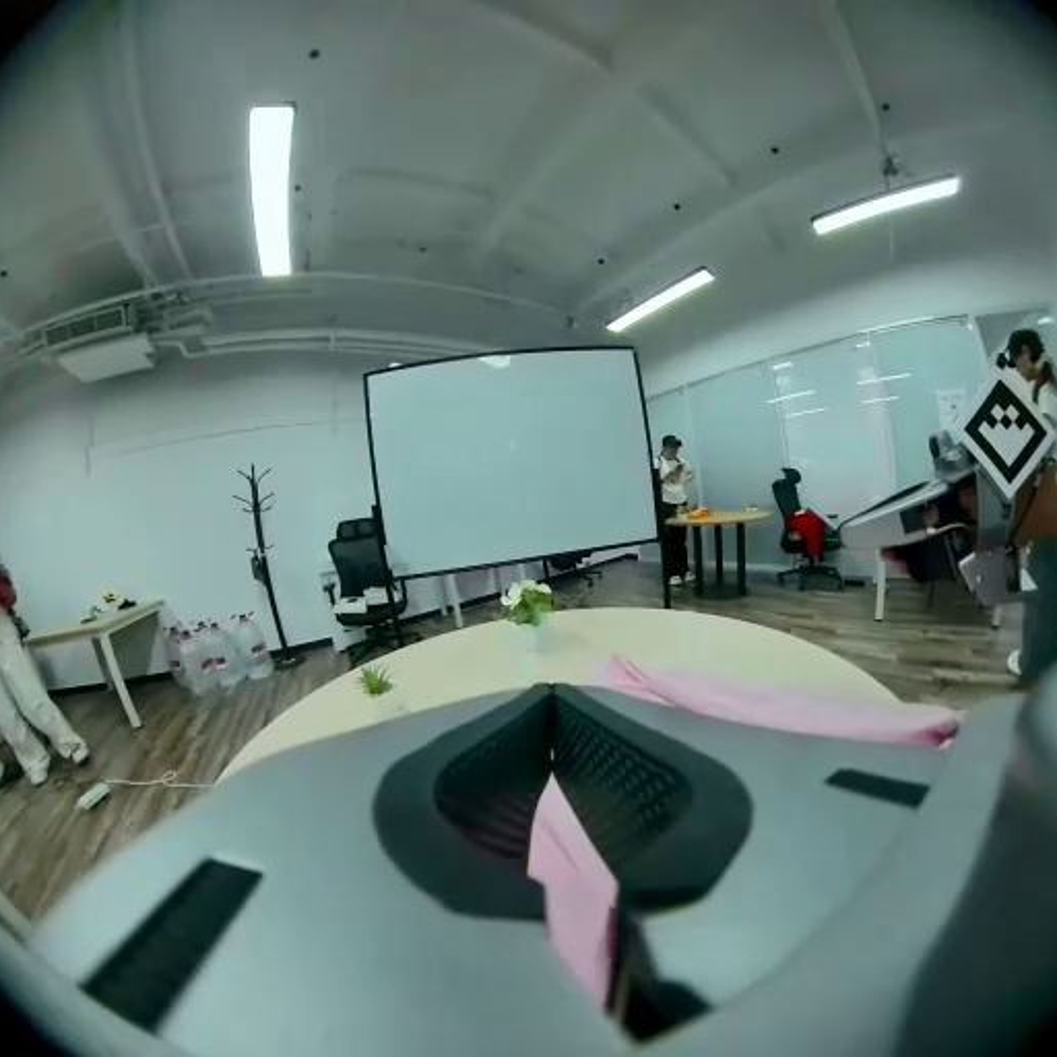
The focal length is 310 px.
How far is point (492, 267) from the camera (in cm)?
255.8
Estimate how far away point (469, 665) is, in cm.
61.9
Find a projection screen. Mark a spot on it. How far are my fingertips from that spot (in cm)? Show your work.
Where the fingertips would meet: at (564, 682), depth ≈ 11.0 cm
Projection screen: at (500, 457), depth ≈ 123.8 cm
Ahead = object depth - fingertip depth = 123.8 - 11.0 = 112.8 cm
Right of the fingertips ≈ -18.1 cm
Down from the fingertips ≈ -39.4 cm
Straight-line distance = √(ahead² + right² + down²) = √(112.8² + (-18.1)² + (-39.4)²) = 120.8 cm
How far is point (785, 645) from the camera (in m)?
0.477
